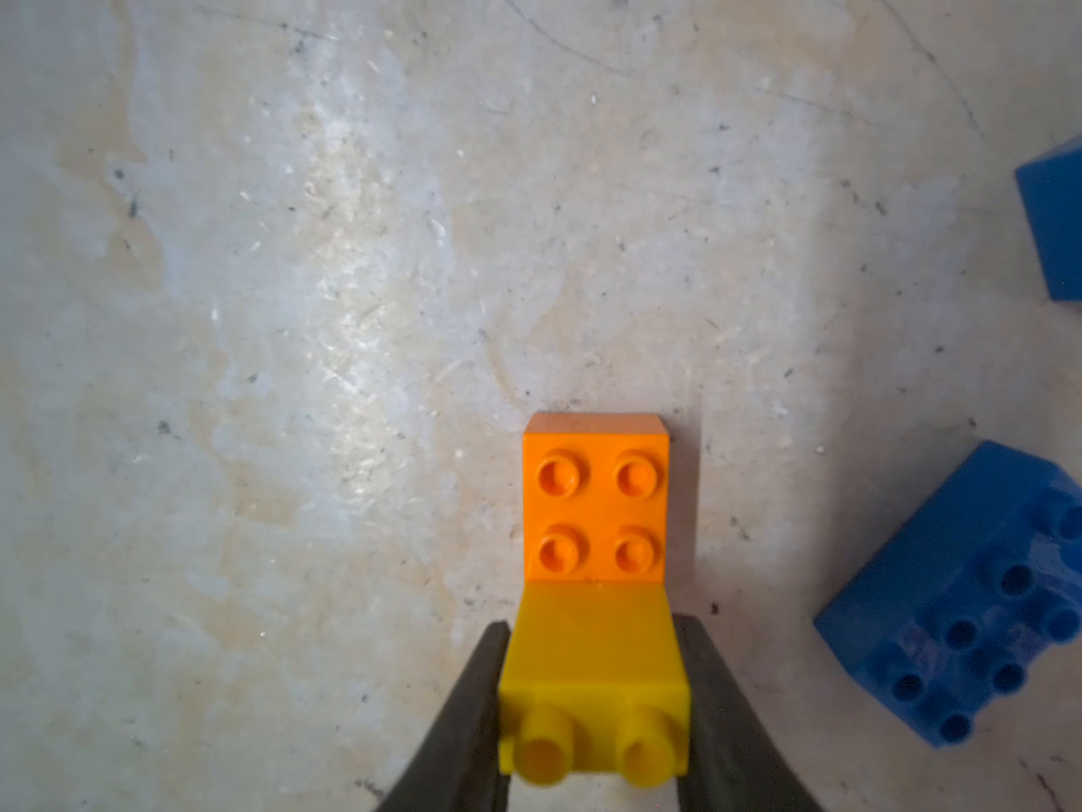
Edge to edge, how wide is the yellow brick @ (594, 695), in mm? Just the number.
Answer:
31
